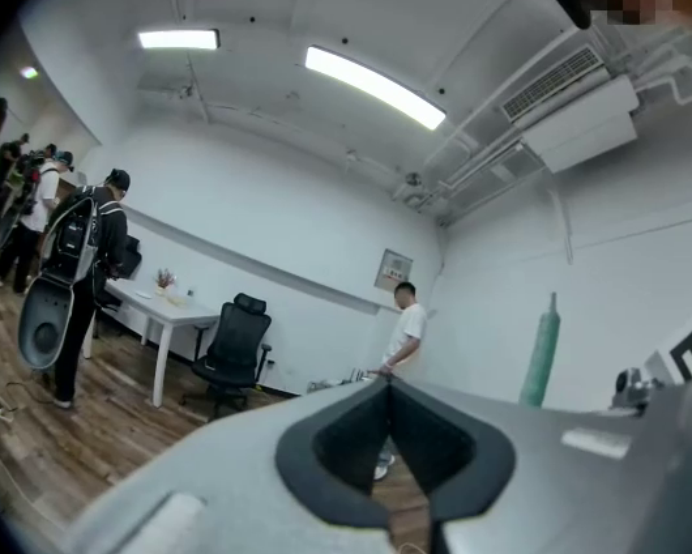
Of the spot at pixel (227, 366) and the spot at pixel (221, 241), the camera is farther from the spot at pixel (221, 241).
The spot at pixel (311, 329) sits 2.38 m from the camera.
The distance separating the spot at pixel (227, 366) and the spot at pixel (221, 241) is roughly 1.42 m.
The distance from the camera to the spot at pixel (238, 328) is 1.90 m.
Relative to the camera, the spot at pixel (372, 284) sits at a depth of 2.56 m.
Seen from the camera, the spot at pixel (485, 150) lies at a depth of 1.49 m.
The distance between the lens and the spot at pixel (229, 216) is 2.27 m.
